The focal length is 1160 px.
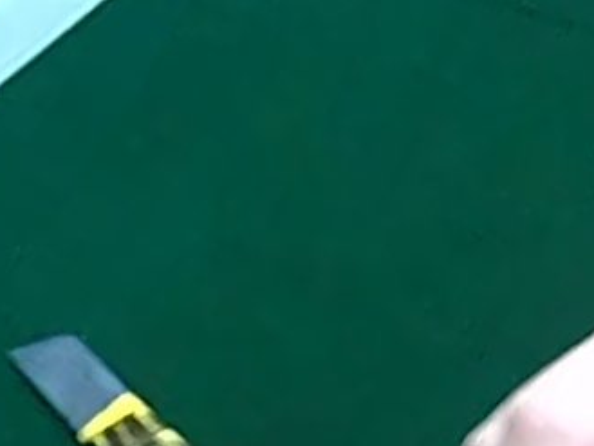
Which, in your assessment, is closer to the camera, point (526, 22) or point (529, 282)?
point (529, 282)

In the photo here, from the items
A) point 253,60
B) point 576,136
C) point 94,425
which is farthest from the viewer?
point 253,60

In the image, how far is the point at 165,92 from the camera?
1.434ft

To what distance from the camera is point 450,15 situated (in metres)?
0.44

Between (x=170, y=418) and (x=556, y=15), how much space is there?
0.673 feet

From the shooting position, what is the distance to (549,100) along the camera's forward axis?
1.356 ft

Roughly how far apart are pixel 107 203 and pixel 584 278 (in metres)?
0.17

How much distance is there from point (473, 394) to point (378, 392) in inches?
1.17

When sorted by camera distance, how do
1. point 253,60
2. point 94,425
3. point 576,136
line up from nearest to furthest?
point 94,425 → point 576,136 → point 253,60

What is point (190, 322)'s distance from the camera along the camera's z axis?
0.38 meters

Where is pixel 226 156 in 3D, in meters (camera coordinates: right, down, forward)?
(-0.025, -0.024, 0.423)

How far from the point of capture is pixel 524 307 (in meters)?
0.38

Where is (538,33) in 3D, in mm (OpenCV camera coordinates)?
(90, -71, 427)

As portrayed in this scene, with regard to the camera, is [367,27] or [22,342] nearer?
[22,342]

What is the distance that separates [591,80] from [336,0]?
106 mm

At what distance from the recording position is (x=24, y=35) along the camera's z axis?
0.48 meters

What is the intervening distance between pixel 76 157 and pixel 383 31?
0.406ft

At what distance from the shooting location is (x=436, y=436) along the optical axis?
1.137 feet

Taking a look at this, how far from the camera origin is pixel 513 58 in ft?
1.40

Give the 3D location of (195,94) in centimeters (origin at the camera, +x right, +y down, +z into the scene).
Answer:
(-3.7, -4.7, 43.6)

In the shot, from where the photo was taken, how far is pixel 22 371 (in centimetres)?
37.0

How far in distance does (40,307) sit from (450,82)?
0.17m
